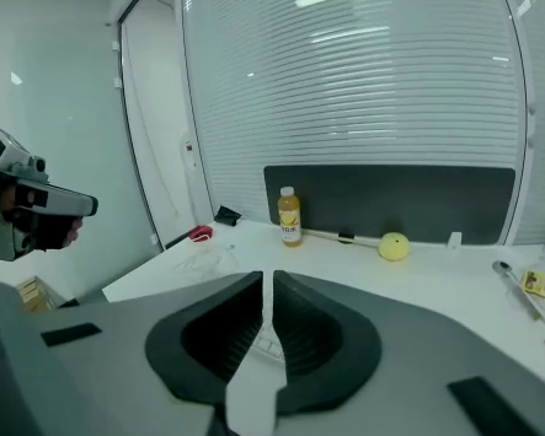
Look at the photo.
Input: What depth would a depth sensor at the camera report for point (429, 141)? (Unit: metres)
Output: approx. 0.373 m
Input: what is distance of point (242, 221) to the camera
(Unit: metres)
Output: approx. 0.779 m
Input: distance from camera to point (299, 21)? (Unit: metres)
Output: approx. 0.366 m
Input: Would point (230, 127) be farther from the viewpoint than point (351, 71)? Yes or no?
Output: yes
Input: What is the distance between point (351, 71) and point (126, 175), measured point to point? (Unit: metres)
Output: approx. 1.558 m
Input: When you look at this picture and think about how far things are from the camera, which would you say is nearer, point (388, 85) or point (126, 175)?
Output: point (388, 85)
